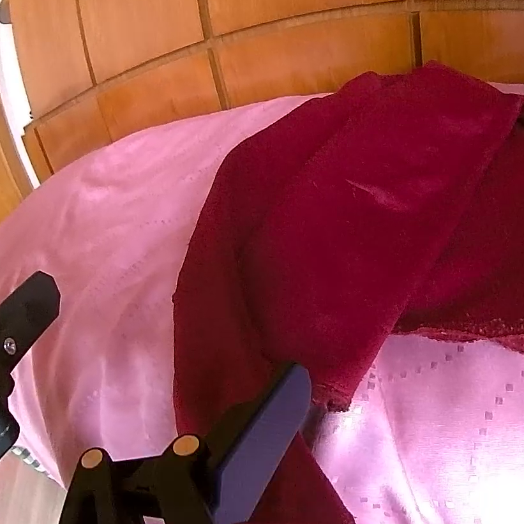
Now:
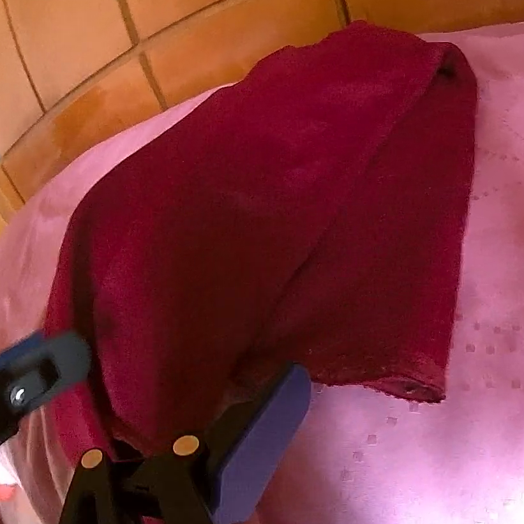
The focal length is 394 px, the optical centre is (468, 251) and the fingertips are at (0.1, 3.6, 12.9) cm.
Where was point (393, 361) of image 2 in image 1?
out of view
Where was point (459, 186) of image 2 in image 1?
out of view
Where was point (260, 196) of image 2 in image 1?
[395, 197]
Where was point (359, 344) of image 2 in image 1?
[510, 311]
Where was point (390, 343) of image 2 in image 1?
out of view
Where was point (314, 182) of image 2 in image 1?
[438, 193]
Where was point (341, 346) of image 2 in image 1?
[494, 312]
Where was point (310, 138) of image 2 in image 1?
[427, 157]
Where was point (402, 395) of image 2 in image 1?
out of view
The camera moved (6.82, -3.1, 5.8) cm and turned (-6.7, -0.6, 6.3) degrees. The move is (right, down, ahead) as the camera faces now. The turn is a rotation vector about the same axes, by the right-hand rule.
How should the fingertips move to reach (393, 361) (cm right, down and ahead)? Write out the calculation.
In image 1: out of view, so can't triangulate
Estimated depth ≈ 14.5 cm
Right of the camera ≈ -2.9 cm
Down from the camera ≈ 4.2 cm
Offset = (right, down, depth) - fingertips = (-2.9, 4.2, 14.5) - (0.1, 3.6, 12.9) = (-3.0, 0.6, 1.6) cm
Between the fingers? maybe
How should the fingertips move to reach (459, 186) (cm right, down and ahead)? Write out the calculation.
In image 1: out of view, so can't triangulate
Estimated depth ≈ 24.2 cm
Right of the camera = (x - centre x) × depth / focal length = (459 - 468) × 24.2 / 394 = -0.6 cm
Down from the camera = (y - centre y) × depth / focal length = (186 - 251) × 24.2 / 394 = -4.0 cm
Offset = (right, down, depth) - fingertips = (-0.6, -4.0, 24.2) - (0.1, 3.6, 12.9) = (-0.7, -7.6, 11.3) cm
Between the fingers? no
